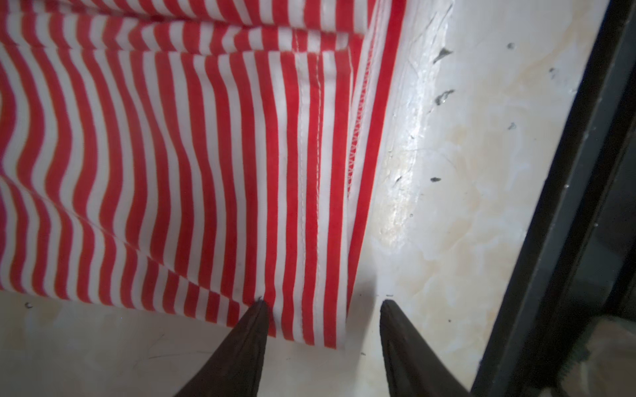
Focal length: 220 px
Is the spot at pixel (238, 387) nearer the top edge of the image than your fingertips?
No.

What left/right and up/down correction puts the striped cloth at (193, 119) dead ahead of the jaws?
Go 45 millimetres left and 74 millimetres up.

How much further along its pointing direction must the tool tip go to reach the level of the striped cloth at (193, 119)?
23 millimetres along the approach axis.

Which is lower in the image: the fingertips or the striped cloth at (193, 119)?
In the image, the fingertips appear lower than the striped cloth at (193, 119).

